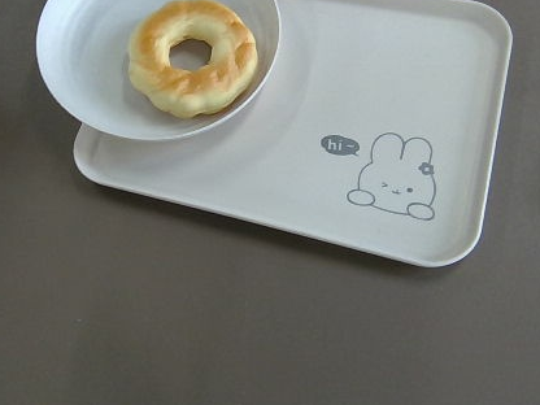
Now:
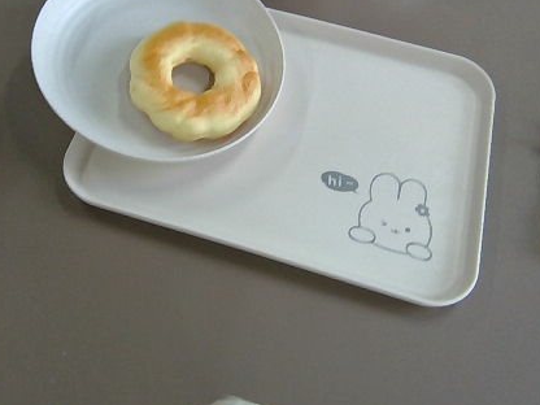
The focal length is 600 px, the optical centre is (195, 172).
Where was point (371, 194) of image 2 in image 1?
[373, 155]
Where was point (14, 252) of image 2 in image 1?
[36, 233]
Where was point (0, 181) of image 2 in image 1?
[23, 168]
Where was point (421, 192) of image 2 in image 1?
[426, 150]
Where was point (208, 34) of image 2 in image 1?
[201, 10]
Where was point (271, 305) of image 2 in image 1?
[268, 272]
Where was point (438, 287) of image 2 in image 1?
[439, 247]
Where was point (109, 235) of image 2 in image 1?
[118, 213]
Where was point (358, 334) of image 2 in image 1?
[354, 297]
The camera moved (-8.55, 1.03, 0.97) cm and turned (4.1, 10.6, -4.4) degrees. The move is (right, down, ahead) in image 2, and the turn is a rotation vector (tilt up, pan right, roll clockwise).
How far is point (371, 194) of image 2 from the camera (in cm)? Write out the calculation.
Same point in image 1: (373, 155)
Lens distortion: small
With the camera's turn undone = (373, 155) rotated by (-4.1, -10.6, 4.4) degrees = (257, 207)
Disparity in x = 257 - 371 = -114 px
Pixels from centre = 257 - 195 = 62 px
Depth = (focal length * move right - pixels from centre * move ahead) / disparity = (600 * (-8.55) - 62 * 0.97) / (-114) = (-5130 - 60.14) / (-114) = -5190.14 / (-114) = 45.5 cm
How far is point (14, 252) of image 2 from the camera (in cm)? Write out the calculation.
Same point in image 1: (36, 233)
Lens distortion: small
With the camera's turn undone = (36, 233) rotated by (-4.1, -10.6, 4.4) degrees = (-99, 265)
Disparity in x = -99 - 14 = -113 px
Pixels from centre = -99 - 195 = -294 px
Depth = (focal length * move right - pixels from centre * move ahead) / disparity = (600 * (-8.55) - (-294) * 0.97) / (-113) = (-5130 - (-285.18)) / (-113) = -4844.82 / (-113) = 42.9 cm
